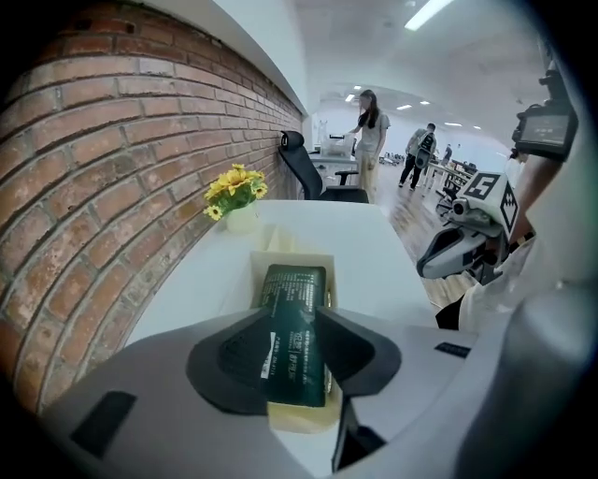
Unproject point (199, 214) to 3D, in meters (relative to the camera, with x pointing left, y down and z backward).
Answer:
(0.309, -0.082, -0.387)

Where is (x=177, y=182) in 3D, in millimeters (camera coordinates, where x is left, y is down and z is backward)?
(319, -154, -293)

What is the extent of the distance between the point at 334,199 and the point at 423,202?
2857 millimetres

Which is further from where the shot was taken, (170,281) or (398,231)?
(398,231)

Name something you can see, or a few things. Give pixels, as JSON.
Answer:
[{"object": "pack", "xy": [294, 319]}, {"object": "holder", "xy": [281, 246]}]

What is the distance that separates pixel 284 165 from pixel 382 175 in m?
3.930

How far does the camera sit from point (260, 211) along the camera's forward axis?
505 mm

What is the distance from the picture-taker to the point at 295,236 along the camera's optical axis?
38.6 centimetres

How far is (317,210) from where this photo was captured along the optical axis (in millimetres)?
499

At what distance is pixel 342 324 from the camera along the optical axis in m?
0.072

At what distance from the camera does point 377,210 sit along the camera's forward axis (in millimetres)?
491

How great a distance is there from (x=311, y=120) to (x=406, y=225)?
2.651 meters

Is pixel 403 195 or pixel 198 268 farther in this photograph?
pixel 403 195

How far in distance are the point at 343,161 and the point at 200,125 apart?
155.6cm

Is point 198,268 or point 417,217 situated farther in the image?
point 417,217

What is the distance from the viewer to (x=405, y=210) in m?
2.152

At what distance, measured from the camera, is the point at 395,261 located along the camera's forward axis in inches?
11.69

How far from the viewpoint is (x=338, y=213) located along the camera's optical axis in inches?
18.68
